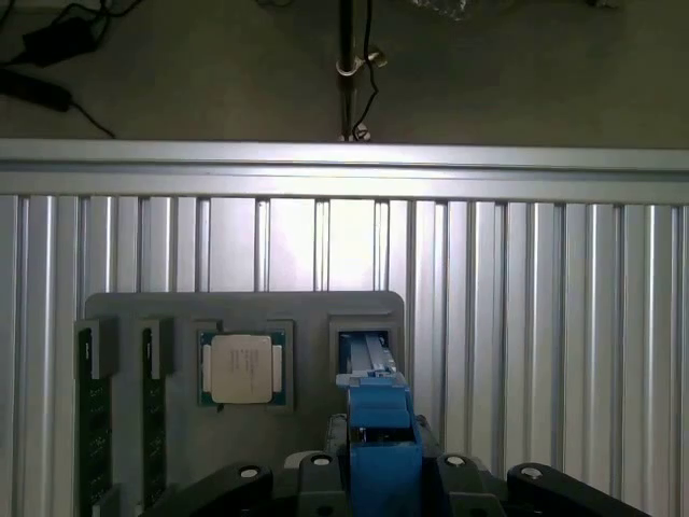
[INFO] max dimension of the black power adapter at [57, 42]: 18.8 cm
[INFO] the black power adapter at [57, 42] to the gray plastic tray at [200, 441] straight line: 126.6 cm
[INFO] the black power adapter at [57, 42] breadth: 9.4 cm
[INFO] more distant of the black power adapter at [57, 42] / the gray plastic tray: the black power adapter
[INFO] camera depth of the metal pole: 39.4 cm
